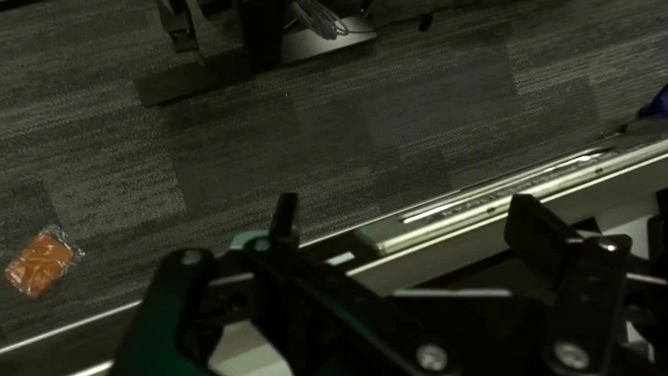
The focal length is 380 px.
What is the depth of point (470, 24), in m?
1.226
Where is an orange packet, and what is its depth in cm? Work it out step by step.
Pixel: (40, 263)
Edges: (16, 288), (67, 237)
Span in pixels = sqrt((67 - 16)^2 + (288 - 237)^2) = 72 px
True span ≈ 19.1 cm
Depth = focal length * true span / span in pixels = 380 * 19.1 / 72 = 100.8 cm
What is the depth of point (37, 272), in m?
1.062
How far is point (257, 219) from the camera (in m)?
1.144
